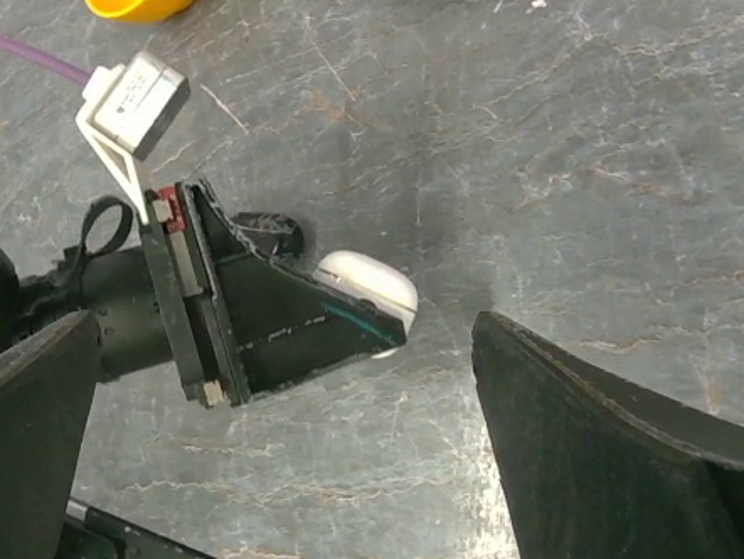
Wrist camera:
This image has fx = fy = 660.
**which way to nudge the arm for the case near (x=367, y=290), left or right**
right

